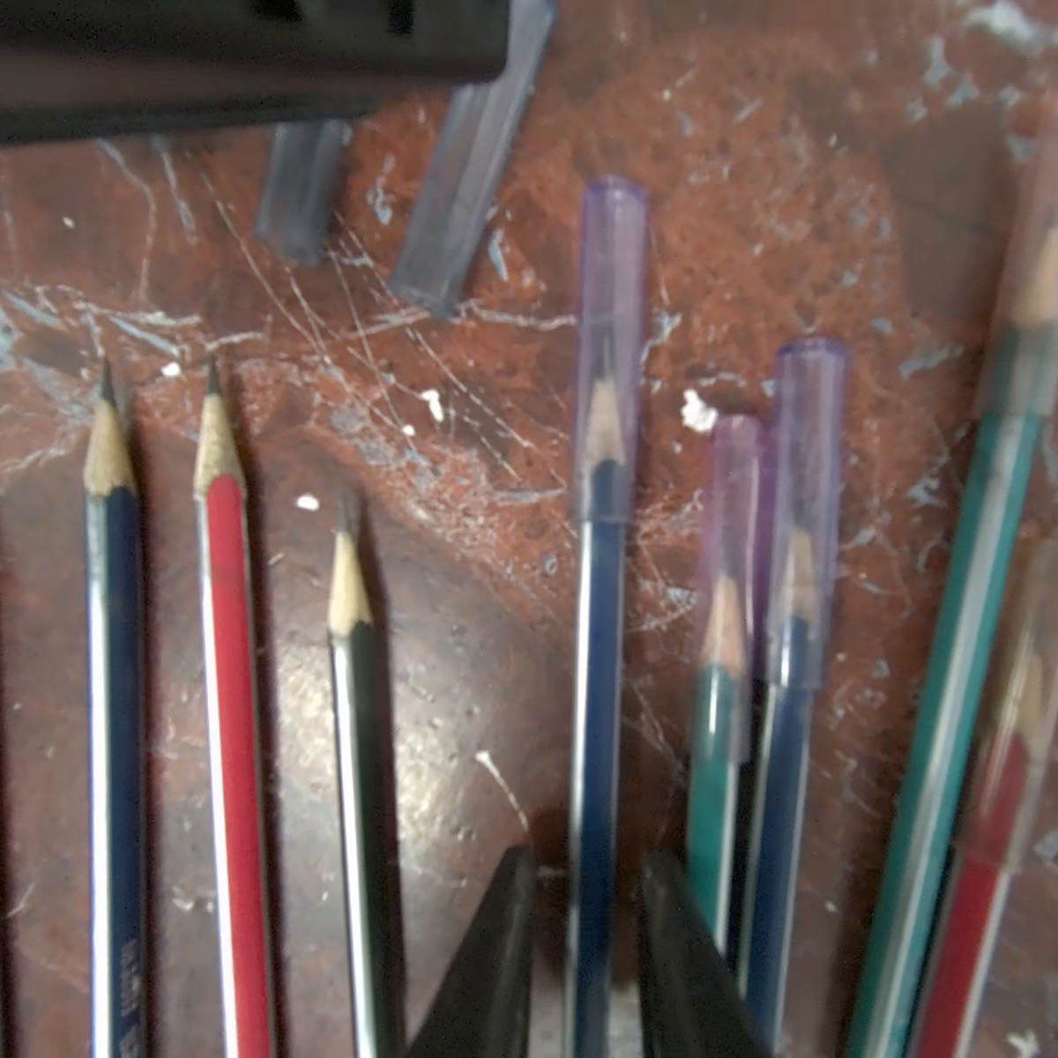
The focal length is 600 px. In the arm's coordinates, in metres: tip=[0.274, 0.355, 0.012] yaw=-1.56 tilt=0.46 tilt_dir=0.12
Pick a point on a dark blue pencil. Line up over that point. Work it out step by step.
Dark blue pencil: pixel (598, 715)
Going straight down, the gripper lands at: (586, 872)
Gap right in the image ≈ 0.002 m
Gap up in the image ≈ 0.025 m
Image right, in the arm's axes = (cos(yaw), sin(yaw)) = (cos(-1.56), sin(-1.56)) = (0.011, -1.000)
Image up, in the arm's axes = (-sin(yaw), cos(yaw)) = (1.000, 0.011)
Move = gap right × image right + gap up × image up = 0.002 × (0.011, -1.000) + 0.025 × (1.000, 0.011) = (0.025, -0.002) m
New position = tip + move = (0.274, 0.355) + (0.025, -0.002) = (0.299, 0.353) m
Length of the move = √(0.025² + (-0.002)²) = 0.025 m
Lined up before moving (within 0.02 m)? 0.025 ≥ 0.02, so no
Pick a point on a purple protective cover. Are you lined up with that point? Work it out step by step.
Purple protective cover: pixel (614, 302)
Going straight down, the gripper lands at: (586, 872)
Gap right in the image ≈ 0.004 m
Gap up in the image ≈ 0.084 m
Image right, in the arm's axes = (cos(yaw), sin(yaw)) = (cos(-1.56), sin(-1.56)) = (0.011, -1.000)
Image up, in the arm's axes = (-sin(yaw), cos(yaw)) = (1.000, 0.011)
Move = gap right × image right + gap up × image up = 0.004 × (0.011, -1.000) + 0.084 × (1.000, 0.011) = (0.084, -0.003) m
New position = tip + move = (0.274, 0.355) + (0.084, -0.003) = (0.358, 0.352) m
Length of the move = √(0.084² + (-0.003)²) = 0.084 m
Lined up (within 0.02 m)? 0.084 ≥ 0.02, so no
